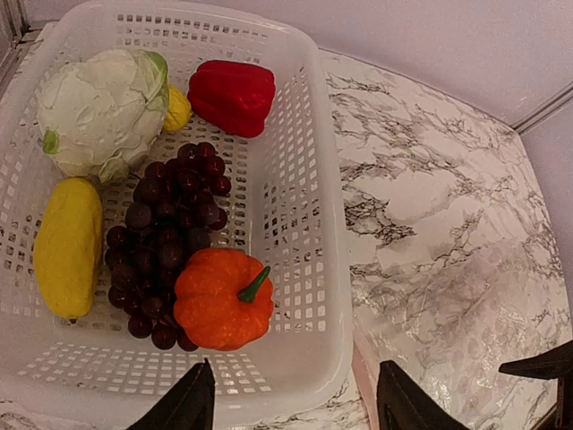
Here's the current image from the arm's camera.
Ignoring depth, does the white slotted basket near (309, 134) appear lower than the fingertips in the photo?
No.
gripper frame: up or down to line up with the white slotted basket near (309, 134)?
up
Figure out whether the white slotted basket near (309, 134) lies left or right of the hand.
right
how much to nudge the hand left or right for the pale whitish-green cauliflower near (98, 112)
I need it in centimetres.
14.4 to the left
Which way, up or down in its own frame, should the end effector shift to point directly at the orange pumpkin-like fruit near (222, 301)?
down
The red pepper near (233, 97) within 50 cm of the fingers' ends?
Yes.
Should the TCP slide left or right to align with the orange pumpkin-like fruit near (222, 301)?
left
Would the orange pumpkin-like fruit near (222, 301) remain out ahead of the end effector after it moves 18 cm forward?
No.
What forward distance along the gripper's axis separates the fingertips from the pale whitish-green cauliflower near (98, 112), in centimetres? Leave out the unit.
13.6
